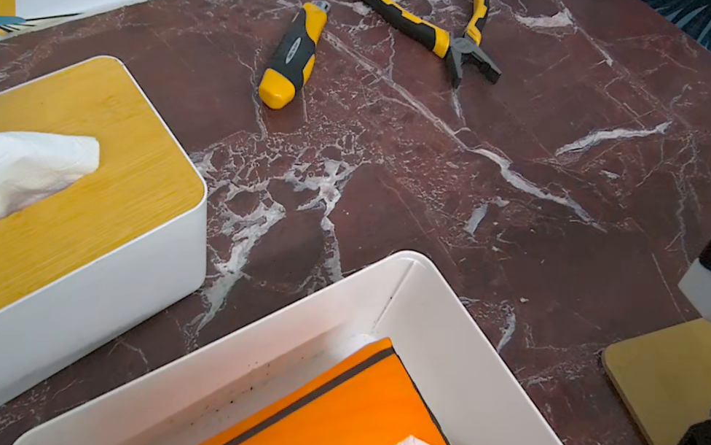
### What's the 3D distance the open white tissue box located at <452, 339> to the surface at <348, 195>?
159 mm

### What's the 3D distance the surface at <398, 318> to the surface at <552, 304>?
143 mm

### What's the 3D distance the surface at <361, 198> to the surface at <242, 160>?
99 mm

